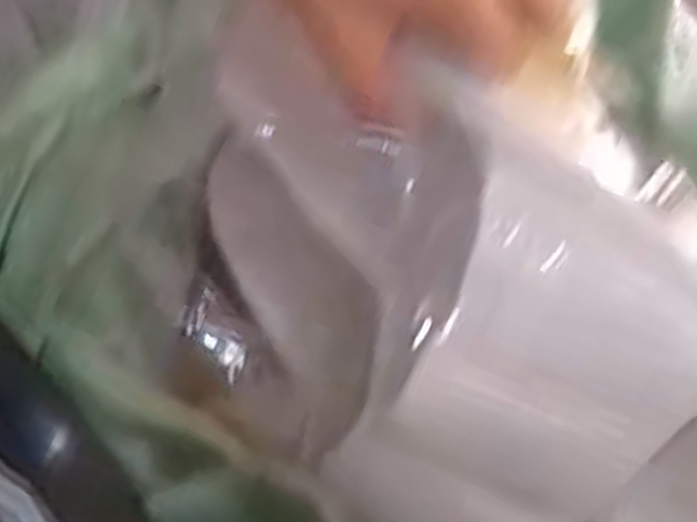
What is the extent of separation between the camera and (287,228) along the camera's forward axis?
48.3cm

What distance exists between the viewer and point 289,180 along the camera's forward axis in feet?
1.498

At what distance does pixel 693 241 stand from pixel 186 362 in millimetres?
484

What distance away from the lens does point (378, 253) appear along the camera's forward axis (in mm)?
432

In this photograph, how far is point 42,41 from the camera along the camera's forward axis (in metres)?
1.289

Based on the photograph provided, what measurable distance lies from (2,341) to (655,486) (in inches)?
14.25

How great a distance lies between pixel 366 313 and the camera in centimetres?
45.8

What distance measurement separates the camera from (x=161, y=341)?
78.8cm

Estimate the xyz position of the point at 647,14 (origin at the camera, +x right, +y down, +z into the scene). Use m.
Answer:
(0.207, -0.172, 0.784)

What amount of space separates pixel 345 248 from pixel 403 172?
0.169 feet

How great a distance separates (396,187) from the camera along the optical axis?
41.3 centimetres

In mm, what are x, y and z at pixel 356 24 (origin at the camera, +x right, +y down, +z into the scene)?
(2, -83, 381)

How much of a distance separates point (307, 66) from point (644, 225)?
13.4cm

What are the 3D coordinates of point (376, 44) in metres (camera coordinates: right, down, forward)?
(0.009, -0.076, 0.385)

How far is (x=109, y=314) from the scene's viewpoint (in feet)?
2.605

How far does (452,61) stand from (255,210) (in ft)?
0.496

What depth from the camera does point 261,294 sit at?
552 millimetres

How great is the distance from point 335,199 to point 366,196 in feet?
0.057
